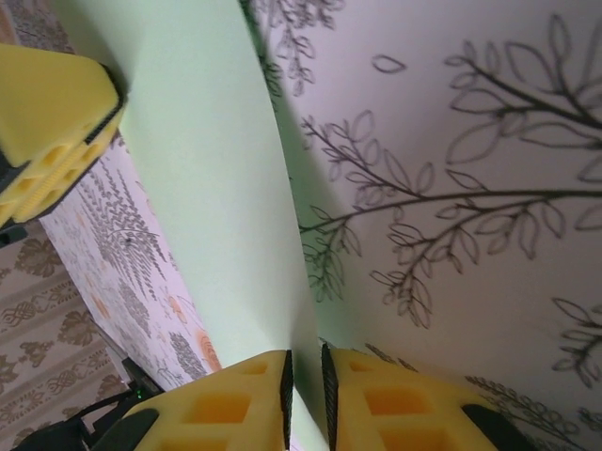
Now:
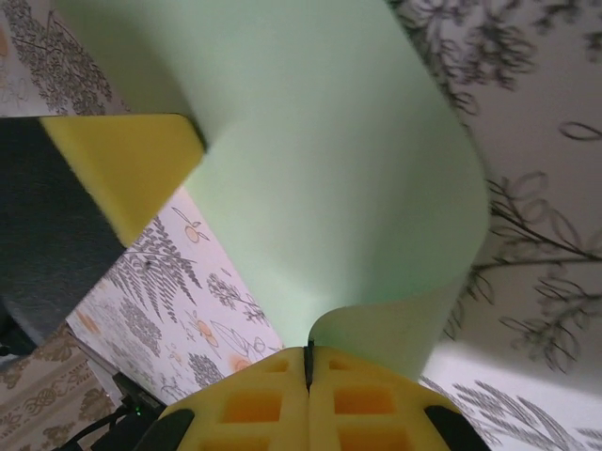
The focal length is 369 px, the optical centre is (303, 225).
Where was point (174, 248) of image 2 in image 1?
[143, 223]
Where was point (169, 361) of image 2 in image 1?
[158, 342]
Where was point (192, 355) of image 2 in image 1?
[171, 334]
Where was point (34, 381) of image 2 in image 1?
[56, 361]
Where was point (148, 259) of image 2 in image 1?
[128, 236]
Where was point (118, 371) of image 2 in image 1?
[126, 356]
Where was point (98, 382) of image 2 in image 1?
[115, 369]
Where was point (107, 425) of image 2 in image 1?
[110, 405]
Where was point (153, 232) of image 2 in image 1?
[128, 208]
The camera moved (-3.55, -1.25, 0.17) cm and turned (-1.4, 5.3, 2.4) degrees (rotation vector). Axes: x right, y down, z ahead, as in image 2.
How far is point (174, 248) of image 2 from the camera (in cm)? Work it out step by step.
In image 1: (143, 223)
Lens distortion: small
With the camera's turn undone = (143, 223) rotated by (1.4, -5.3, -2.4) degrees = (100, 221)
Disparity in x = 100 - 174 = -74 px
Pixels from centre = 100 - 303 = -203 px
Depth = (focal length · move right - pixels from centre · move ahead) / disparity = (369 · (-3.55) - (-203) · 0.17) / (-74) = (-1309.95 - (-34.51)) / (-74) = -1275.44 / (-74) = 17.2 cm
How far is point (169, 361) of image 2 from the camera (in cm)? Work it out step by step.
In image 1: (158, 342)
Lens distortion: small
With the camera's turn undone = (158, 342) rotated by (1.4, -5.3, -2.4) degrees = (123, 344)
Disparity in x = 123 - 169 = -46 px
Pixels from centre = 123 - 303 = -180 px
Depth = (focal length · move right - pixels from centre · move ahead) / disparity = (369 · (-3.55) - (-180) · 0.17) / (-46) = (-1309.95 - (-30.6)) / (-46) = -1279.35 / (-46) = 27.8 cm
